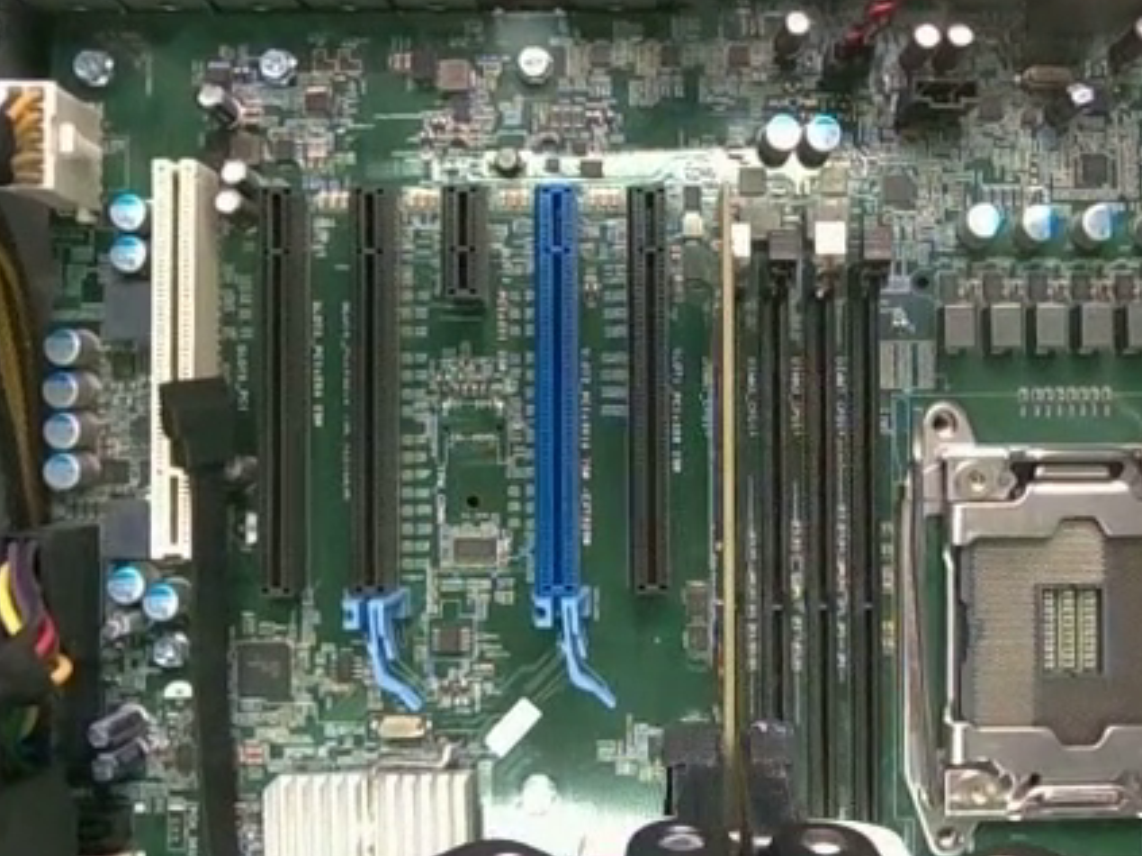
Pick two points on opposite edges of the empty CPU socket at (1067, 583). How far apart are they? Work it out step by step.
Physical size ≈ 8.3 cm
Opposite edges: (1066, 448), (1070, 818)
Size in pixels = √((1070 − 1066)² + (818 − 448)²) = 370 px
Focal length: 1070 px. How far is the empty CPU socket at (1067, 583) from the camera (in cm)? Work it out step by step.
Distance from the camera = focal length × physical size / size in pixels = 1070 × 8.3 / 370 = 24.0 cm
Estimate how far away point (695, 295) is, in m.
0.241
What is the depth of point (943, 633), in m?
0.240
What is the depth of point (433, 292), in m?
0.240
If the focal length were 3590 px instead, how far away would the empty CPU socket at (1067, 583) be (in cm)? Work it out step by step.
Distance from the camera = focal length × physical size / size in pixels = 3590 × 8.3 / 370 = 80.5 cm
